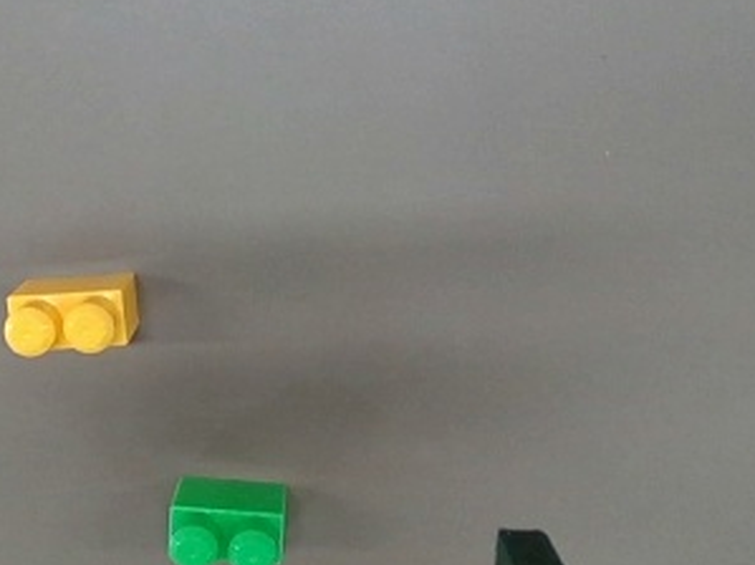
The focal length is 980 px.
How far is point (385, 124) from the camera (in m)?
0.54
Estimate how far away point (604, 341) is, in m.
0.55
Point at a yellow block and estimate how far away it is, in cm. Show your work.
Pixel: (59, 311)
Endpoints: (7, 320), (138, 310)
Apparent span = √((138 - 7)² + (320 - 310)²) = 131 px
True span ≈ 6.8 cm
Depth = focal length · true span / apparent span = 980 · 6.8 / 131 = 50.9 cm
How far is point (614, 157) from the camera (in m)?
0.53
